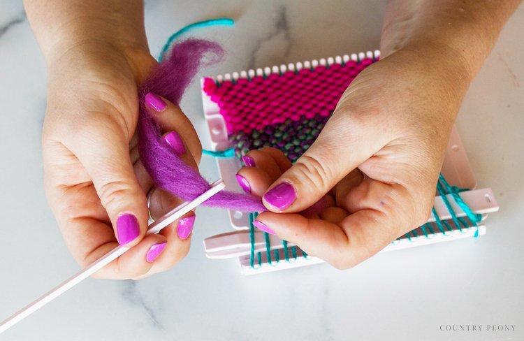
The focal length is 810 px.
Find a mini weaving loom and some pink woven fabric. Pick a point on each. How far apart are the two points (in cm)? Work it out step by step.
Mini weaving loom: pixel (293, 132), depth ≈ 51.6 cm
Pink woven fabric: pixel (281, 96), depth ≈ 52.7 cm
Offset across the image ≈ 2.5 cm
Depth offset = 52.7 − 51.6 = 1.1 cm
Distance = √(offset across the image² + depth offset²) = √(2.5² + 1.1²) = 2.7 cm
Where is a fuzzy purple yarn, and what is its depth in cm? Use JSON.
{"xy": [151, 133], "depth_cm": 43.4}
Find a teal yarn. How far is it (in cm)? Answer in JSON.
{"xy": [193, 26], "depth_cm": 56.6}
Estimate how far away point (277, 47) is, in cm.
56.6
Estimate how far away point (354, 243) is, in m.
0.43
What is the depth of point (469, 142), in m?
0.52
